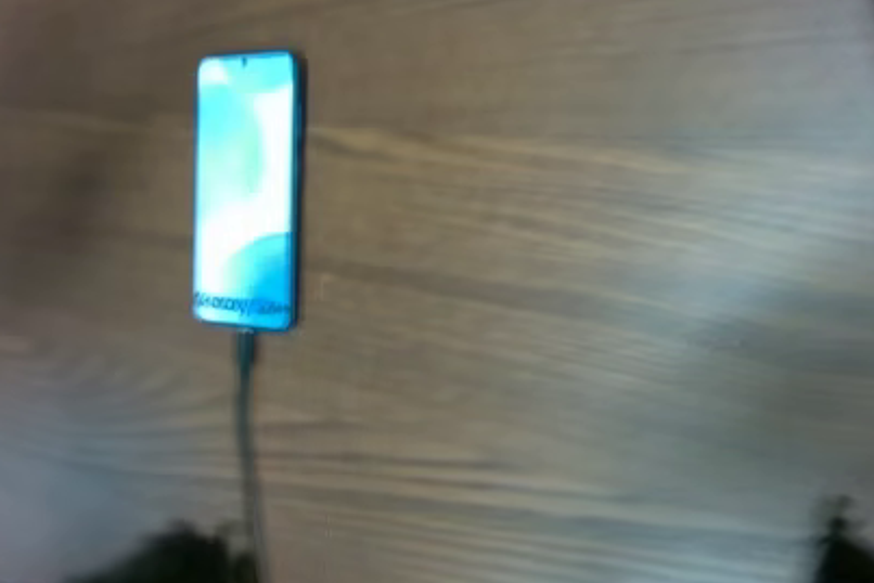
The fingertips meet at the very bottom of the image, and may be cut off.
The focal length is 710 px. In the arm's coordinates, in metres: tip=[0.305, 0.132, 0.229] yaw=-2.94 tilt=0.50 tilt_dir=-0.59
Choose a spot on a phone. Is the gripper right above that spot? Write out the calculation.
Phone: pixel (250, 137)
Going straight down, the gripper lands at: (716, 343)
Offset right in the picture ≈ -0.263 m
Offset up in the picture ≈ 0.106 m
Picture right, in the arm's axes = (cos(yaw), sin(yaw)) = (cos(-2.94), sin(-2.94)) = (-0.980, -0.200)
Picture up, in the arm's axes = (-sin(yaw), cos(yaw)) = (0.200, -0.980)
Move = offset right × picture right + offset up × picture up = -0.263 × (-0.980, -0.200) + 0.106 × (0.200, -0.980) = (0.279, -0.051) m
Target = tip + move = (0.305, 0.132) + (0.279, -0.051) = (0.584, 0.081) m
Distance to move = √(0.279² + (-0.051)²) = 0.284 m
Lined up (within 0.02 m)? 0.284 ≥ 0.02, so no
